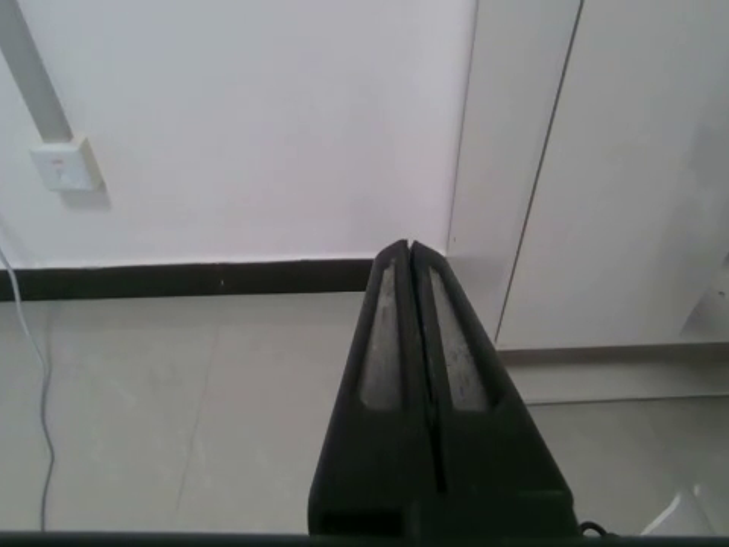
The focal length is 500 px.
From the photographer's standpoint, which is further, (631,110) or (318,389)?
(318,389)

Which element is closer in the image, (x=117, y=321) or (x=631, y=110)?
(x=631, y=110)

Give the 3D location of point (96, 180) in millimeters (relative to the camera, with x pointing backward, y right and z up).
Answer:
(-573, -314, 109)

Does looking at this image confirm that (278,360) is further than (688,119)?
Yes

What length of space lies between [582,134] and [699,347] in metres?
0.43

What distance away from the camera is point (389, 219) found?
643mm

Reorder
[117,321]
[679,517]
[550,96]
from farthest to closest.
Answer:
[117,321], [679,517], [550,96]

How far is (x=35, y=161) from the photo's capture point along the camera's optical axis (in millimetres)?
541

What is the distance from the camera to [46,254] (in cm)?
64.1

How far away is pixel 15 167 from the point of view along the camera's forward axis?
56.7cm

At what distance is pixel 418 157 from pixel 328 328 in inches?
9.98

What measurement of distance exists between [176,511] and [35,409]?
0.23 m

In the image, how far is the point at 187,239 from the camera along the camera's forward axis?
25.27 inches

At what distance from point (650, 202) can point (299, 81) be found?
0.36 metres

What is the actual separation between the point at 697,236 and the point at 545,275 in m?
0.14

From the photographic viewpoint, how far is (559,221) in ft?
1.31

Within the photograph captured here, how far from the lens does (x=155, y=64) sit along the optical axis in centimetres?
50.8

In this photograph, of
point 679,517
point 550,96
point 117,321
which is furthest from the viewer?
point 117,321

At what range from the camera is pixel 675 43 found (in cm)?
31.1

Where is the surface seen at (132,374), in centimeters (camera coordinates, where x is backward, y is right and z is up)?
(-61.3, -29.1, -12.7)

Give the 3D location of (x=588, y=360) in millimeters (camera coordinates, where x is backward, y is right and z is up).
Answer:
(-614, 282, -110)

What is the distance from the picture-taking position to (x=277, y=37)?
1.640ft

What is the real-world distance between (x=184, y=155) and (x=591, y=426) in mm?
575
